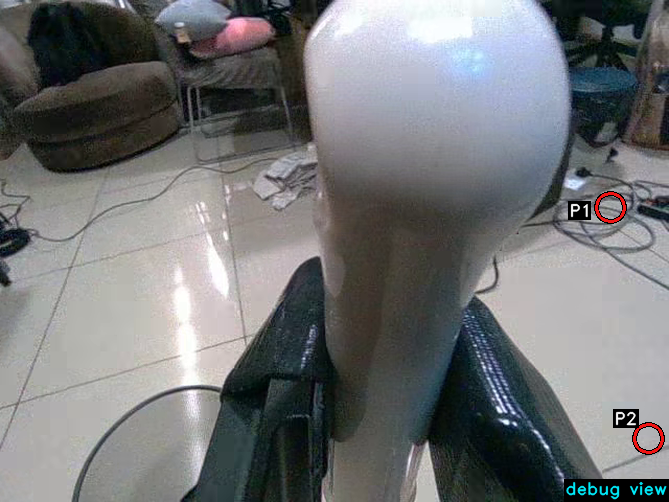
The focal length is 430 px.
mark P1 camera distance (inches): 46.6
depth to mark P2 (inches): 28.4
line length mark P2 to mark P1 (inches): 26.9
